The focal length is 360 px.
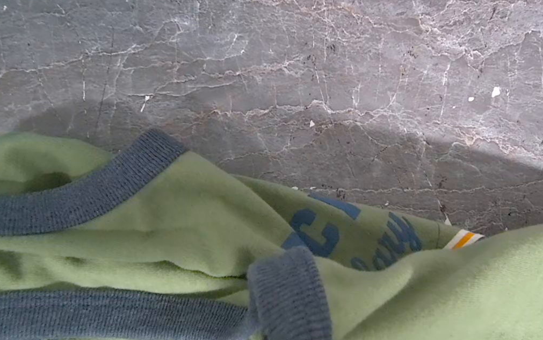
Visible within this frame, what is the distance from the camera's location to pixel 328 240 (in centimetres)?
18.4

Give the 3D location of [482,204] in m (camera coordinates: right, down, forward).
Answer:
(0.123, 0.019, 0.197)

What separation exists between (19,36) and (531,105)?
0.934ft

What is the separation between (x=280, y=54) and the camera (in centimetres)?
20.0

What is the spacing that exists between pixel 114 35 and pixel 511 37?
0.743ft

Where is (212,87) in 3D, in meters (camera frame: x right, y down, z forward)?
(-0.030, -0.041, 0.198)

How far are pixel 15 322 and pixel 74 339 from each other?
1.08 inches

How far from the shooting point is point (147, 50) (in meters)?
0.199

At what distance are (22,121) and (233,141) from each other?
0.341 ft

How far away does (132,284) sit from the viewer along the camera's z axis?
158mm

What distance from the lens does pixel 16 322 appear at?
6.24 inches

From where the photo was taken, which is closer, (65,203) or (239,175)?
(65,203)

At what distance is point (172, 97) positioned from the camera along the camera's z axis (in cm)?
19.8

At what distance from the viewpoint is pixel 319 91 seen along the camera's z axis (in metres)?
0.199

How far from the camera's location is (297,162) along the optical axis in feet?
0.646

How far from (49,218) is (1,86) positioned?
0.082 meters

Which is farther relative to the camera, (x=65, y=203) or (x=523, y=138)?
(x=523, y=138)

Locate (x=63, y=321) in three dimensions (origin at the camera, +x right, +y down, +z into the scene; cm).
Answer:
(-8.4, 5.8, 15.8)

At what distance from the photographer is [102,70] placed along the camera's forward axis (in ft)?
0.650

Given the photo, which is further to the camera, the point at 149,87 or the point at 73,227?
the point at 149,87
